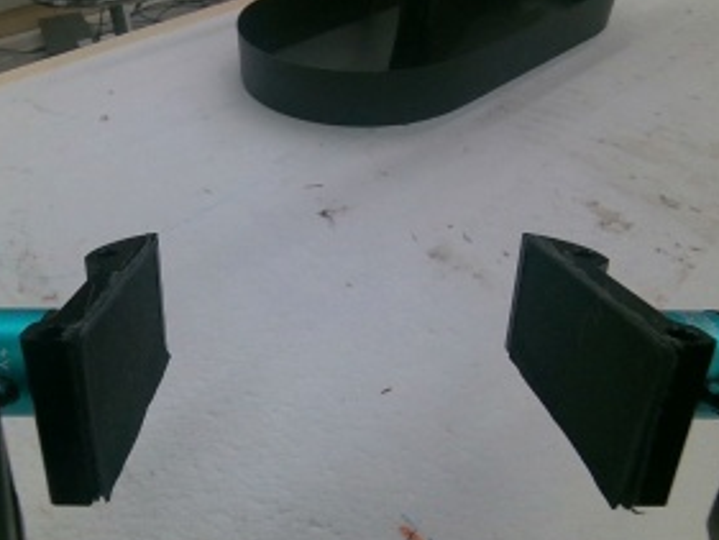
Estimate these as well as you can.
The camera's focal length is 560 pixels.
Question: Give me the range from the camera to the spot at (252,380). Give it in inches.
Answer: 6.9 in

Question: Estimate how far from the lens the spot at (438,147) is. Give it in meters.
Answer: 0.282 m

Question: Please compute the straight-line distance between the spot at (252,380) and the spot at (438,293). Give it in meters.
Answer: 0.075 m

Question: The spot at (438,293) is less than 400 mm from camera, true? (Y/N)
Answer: Y

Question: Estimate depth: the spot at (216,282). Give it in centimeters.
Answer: 20.6 cm

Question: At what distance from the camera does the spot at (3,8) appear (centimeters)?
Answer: 138.8 cm

